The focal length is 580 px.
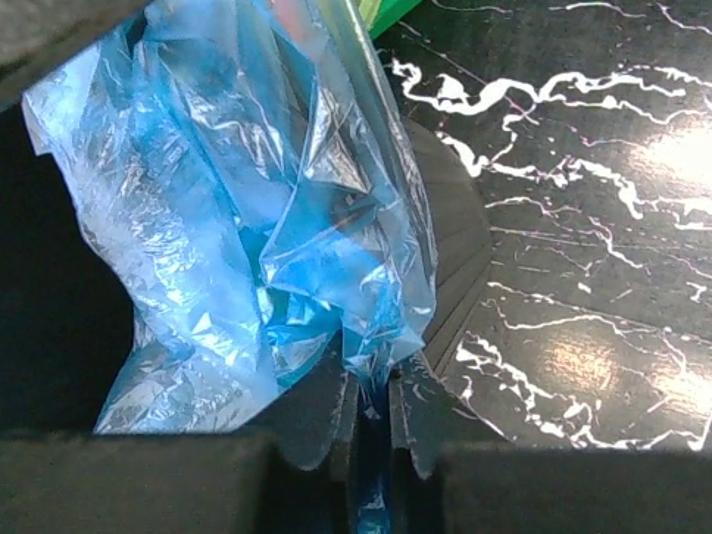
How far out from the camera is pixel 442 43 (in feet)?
1.209

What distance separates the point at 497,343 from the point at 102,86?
31.5cm

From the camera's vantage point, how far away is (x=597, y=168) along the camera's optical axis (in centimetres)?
34.4

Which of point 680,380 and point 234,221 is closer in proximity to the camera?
point 234,221

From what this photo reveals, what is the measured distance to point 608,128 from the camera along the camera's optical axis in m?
0.338

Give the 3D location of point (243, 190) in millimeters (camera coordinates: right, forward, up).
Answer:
(-24, 125, 17)

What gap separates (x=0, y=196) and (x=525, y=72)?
0.959ft

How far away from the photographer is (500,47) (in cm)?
35.5

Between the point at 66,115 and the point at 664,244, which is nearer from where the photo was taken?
the point at 66,115

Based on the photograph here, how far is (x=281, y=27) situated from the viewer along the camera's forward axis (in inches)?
4.49

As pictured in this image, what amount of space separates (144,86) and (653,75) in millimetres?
306

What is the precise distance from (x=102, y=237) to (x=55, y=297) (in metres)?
0.159

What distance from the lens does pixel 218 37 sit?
0.379 ft

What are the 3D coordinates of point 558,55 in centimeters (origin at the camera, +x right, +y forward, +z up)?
(12.4, 34.2, 13.0)

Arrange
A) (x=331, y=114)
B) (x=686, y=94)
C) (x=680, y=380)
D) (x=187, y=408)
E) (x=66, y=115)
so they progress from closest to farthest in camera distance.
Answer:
(x=331, y=114) < (x=66, y=115) < (x=187, y=408) < (x=686, y=94) < (x=680, y=380)

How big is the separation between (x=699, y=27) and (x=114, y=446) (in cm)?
37.6

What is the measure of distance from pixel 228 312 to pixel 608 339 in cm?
29.1

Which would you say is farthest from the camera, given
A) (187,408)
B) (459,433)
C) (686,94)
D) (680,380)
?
(680,380)

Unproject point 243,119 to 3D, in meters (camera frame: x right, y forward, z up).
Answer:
(-0.023, 0.117, 0.030)

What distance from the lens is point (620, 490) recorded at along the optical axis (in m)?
0.031

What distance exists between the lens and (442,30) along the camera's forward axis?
0.367m

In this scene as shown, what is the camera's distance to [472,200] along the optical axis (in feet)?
1.239

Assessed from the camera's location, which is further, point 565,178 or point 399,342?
point 565,178
